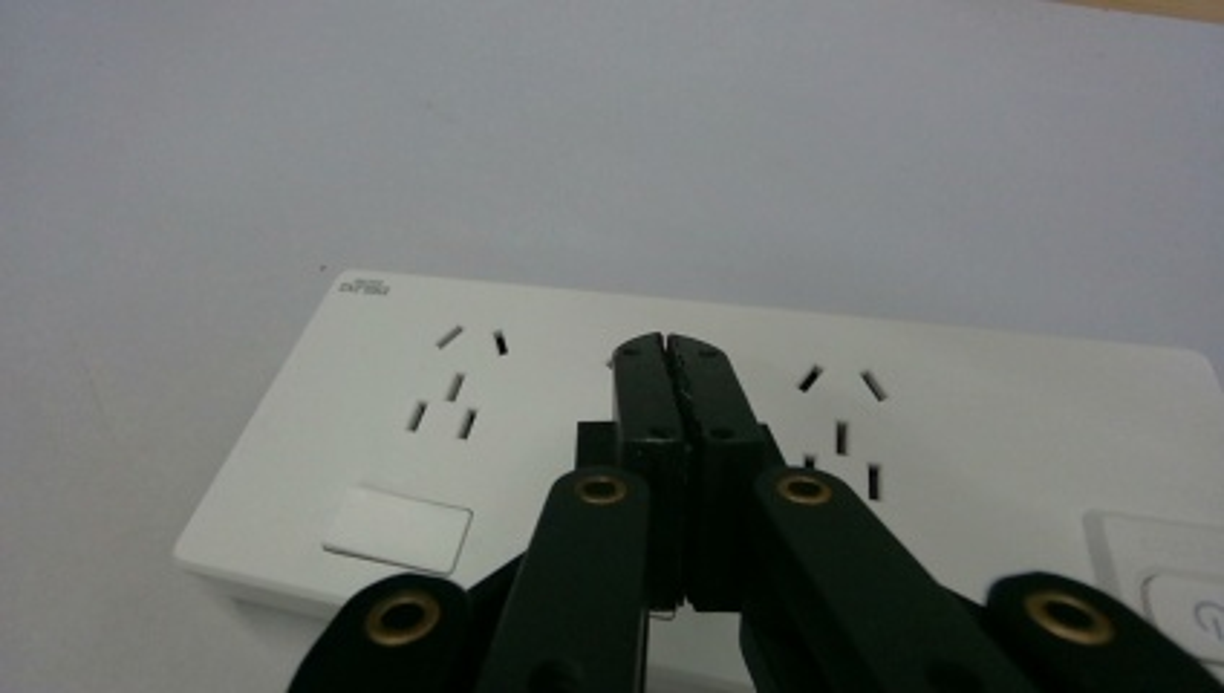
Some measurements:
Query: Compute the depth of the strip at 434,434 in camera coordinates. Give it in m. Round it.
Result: About 0.14 meters.
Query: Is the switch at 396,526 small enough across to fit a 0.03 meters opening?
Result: Yes.
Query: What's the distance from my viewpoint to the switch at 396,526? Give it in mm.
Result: About 129 millimeters.
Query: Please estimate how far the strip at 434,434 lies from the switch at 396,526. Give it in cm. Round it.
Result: About 2 centimeters.
